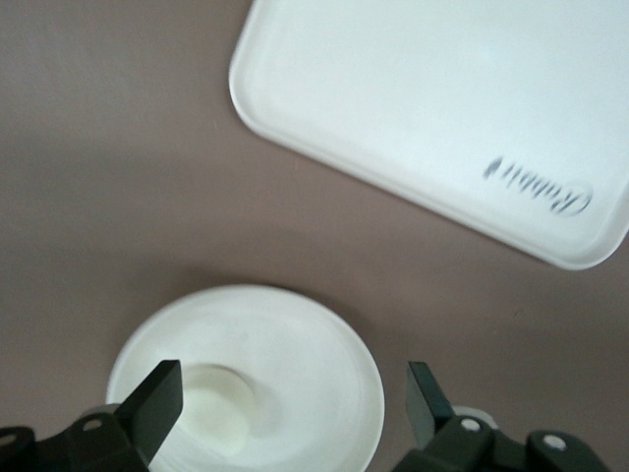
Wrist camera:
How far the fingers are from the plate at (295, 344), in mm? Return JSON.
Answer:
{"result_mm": 127}
